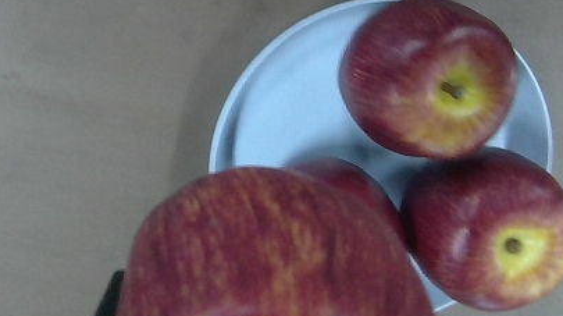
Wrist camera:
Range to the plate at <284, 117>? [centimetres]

34.8 cm.

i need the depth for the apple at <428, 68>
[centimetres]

27.8 cm.

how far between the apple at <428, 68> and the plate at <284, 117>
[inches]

3.6 in.

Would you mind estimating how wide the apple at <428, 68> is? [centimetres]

7.4 cm.

